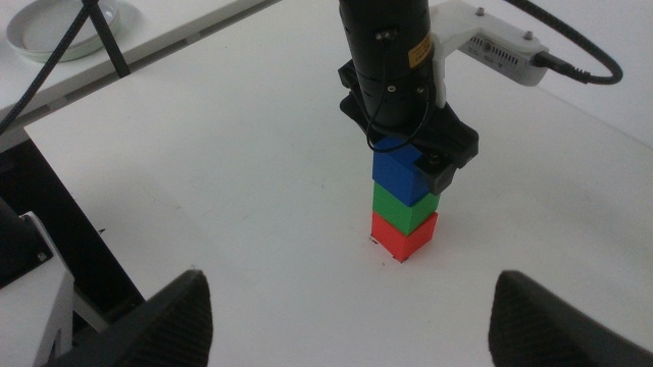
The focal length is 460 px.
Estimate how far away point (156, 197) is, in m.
0.588
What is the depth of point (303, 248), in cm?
53.4
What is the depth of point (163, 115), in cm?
67.8
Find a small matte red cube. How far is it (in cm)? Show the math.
Location: (402, 245)
Edges: (372, 236), (430, 237)
Span in pixels = sqrt((430 - 372)^2 + (237 - 236)^2) = 58 px
Physical span: about 6.5 cm
Depth = focal length * physical span / span in pixels = 460 * 6.5 / 58 = 51.6 cm
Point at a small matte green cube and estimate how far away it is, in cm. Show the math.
Location: (402, 215)
Edges: (372, 205), (427, 216)
Span in pixels = sqrt((427 - 372)^2 + (216 - 205)^2) = 56 px
Physical span: about 5.8 cm
Depth = focal length * physical span / span in pixels = 460 * 5.8 / 56 = 47.6 cm
